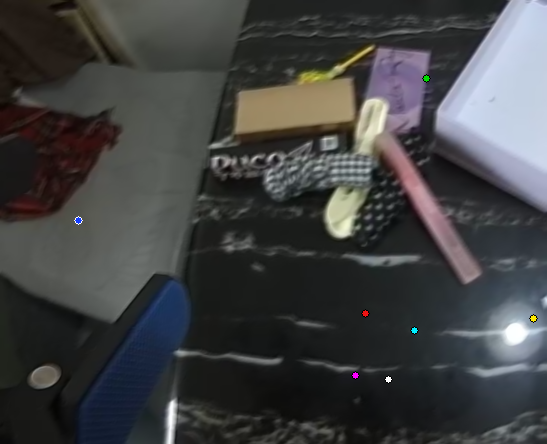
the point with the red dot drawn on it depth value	332 mm
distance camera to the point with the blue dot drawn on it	782 mm
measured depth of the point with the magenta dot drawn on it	319 mm
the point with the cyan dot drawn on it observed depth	318 mm
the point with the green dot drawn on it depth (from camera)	366 mm
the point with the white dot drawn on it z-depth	311 mm
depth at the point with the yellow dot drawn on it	293 mm
